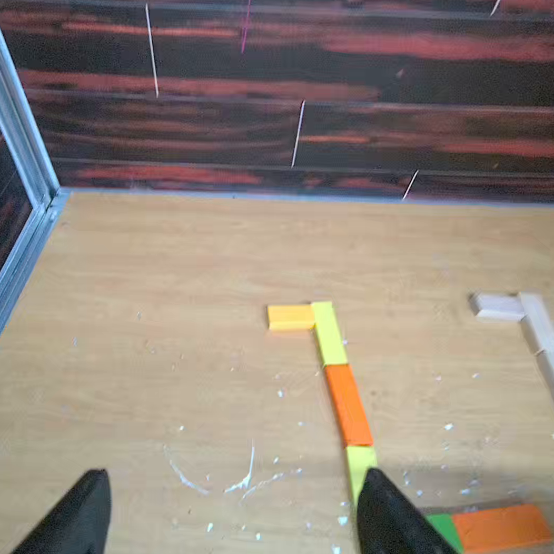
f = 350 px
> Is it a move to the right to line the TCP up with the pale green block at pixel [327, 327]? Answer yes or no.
Yes.
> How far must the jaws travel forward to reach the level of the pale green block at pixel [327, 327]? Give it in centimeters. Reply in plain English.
The approach depth from the fingertips to the pale green block at pixel [327, 327] is about 32.2 centimeters.
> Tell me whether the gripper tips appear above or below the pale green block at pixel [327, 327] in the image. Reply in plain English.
The gripper tips appear below the pale green block at pixel [327, 327] in the image.
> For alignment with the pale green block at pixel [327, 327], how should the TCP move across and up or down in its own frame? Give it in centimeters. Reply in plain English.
The sideways and vertical offset from the gripper's axis to the pale green block at pixel [327, 327] is 13.1 centimeters right and 16.2 centimeters down.
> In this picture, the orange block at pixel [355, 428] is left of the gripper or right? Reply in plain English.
Relative to my fingers, the orange block at pixel [355, 428] is on my right.
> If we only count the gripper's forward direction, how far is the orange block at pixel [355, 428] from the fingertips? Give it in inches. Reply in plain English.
To be level with the orange block at pixel [355, 428], the gripper must still advance 8.3 inches.
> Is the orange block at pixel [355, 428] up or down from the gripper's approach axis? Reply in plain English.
In the gripper frame, pointing straight at the orange block at pixel [355, 428] requires the gripper to move down.
